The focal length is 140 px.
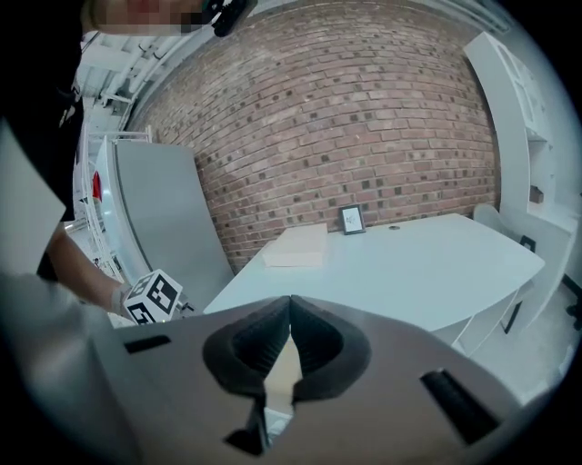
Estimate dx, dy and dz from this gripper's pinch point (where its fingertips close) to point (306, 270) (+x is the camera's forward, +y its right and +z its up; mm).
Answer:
(369, 65, -94)

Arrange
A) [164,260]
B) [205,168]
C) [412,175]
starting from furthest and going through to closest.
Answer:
[205,168] > [412,175] > [164,260]

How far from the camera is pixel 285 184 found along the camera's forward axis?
28.81 inches

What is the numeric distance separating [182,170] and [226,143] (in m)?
0.308

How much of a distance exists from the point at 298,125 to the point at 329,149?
0.202 metres

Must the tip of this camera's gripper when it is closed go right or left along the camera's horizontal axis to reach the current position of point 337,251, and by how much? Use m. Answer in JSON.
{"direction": "right", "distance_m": 0.202}

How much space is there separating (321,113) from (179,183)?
0.841 m

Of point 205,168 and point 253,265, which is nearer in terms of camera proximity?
point 253,265

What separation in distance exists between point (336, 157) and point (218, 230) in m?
0.900

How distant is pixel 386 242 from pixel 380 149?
0.456 m

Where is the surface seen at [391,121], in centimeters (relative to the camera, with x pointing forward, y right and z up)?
(49.3, 50.7, 54.0)

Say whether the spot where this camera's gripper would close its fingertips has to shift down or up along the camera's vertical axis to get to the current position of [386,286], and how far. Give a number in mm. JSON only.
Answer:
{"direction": "down", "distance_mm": 98}

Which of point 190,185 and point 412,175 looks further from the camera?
point 190,185

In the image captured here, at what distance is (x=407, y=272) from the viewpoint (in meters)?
0.318

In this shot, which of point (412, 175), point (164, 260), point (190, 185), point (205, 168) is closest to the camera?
point (164, 260)

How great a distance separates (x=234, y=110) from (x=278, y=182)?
1.748ft

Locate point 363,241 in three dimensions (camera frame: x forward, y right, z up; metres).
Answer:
(0.565, 0.320, -0.055)

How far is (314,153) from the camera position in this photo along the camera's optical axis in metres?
0.643

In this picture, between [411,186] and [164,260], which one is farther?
[411,186]

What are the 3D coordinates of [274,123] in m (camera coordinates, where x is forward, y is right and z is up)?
(0.631, -0.086, 0.559)

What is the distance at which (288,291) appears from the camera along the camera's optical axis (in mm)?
391

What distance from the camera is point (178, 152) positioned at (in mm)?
616

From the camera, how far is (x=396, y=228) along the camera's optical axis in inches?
22.86

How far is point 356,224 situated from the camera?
0.650 m

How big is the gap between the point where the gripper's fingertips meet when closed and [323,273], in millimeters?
358

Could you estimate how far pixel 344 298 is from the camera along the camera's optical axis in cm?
31.6

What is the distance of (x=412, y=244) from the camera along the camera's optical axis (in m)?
0.425
